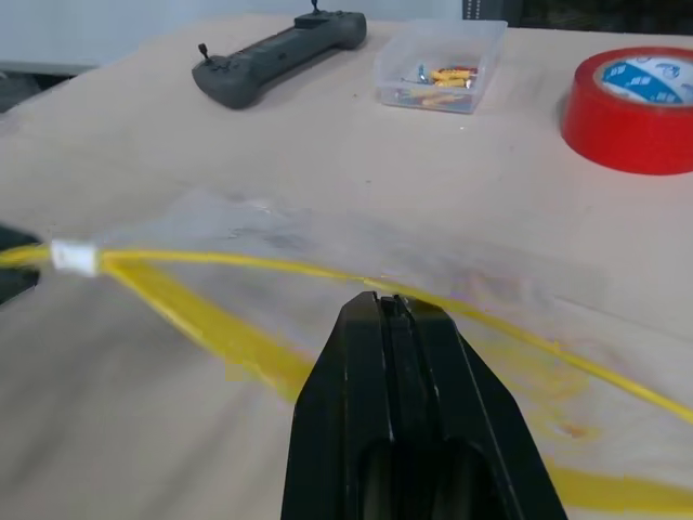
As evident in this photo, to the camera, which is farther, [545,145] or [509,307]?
[545,145]

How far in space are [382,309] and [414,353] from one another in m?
0.01

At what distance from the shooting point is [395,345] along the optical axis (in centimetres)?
7.1

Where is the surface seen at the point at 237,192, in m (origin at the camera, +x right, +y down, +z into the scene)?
(-0.081, -0.053, 0.327)

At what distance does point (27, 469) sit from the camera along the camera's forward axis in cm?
19.7

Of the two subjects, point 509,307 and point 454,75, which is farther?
point 454,75

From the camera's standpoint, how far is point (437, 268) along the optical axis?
0.834 feet

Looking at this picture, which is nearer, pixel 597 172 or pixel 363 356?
pixel 363 356

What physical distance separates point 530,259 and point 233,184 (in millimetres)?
222

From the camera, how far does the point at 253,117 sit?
0.42 metres

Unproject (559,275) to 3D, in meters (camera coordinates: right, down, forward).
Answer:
(0.122, 0.008, 0.240)

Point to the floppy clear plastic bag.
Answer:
[325, 245]

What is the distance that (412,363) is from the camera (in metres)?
0.07

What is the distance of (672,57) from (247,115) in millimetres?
357

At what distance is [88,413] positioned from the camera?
0.21m

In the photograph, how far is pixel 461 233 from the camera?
273 millimetres

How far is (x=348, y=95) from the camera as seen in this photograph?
1.400ft

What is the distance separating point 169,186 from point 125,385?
0.18 m
